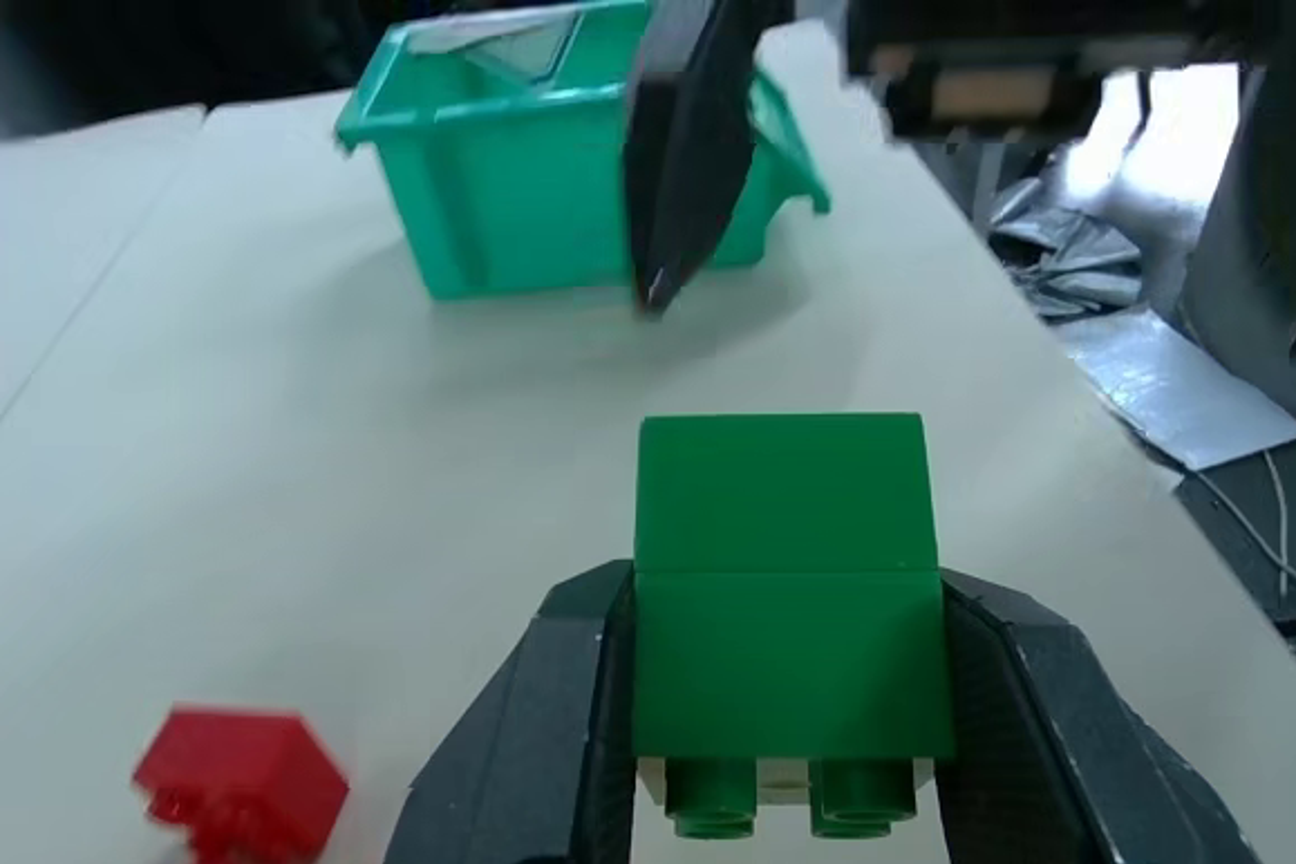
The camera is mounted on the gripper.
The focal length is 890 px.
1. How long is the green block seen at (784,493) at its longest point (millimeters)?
approx. 31 mm
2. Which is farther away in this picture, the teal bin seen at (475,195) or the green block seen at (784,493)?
the teal bin
